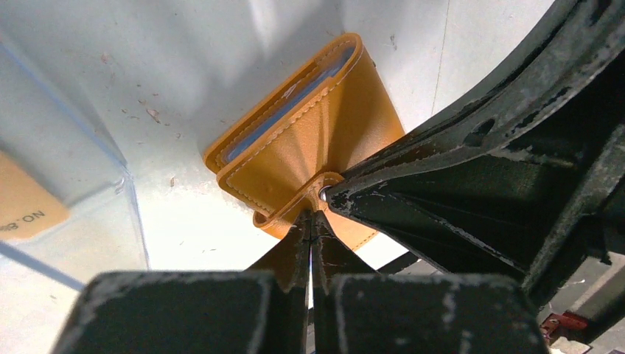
am i right that point x=110, y=234 is further from camera than point x=562, y=194 yes
How far away does point x=506, y=206 sit from the point where this was shot? (Unit: millimeters) 94
From where this photo was taken, how far away is point x=564, y=234? (Unit: millimeters) 75
How far from the camera would you say point x=74, y=267 is? (Unit: millimeters) 124
does point x=539, y=239 sit further than 160mm away from the lens no
What's the camera depth reading for point x=388, y=325? (Unit: millimeters) 31
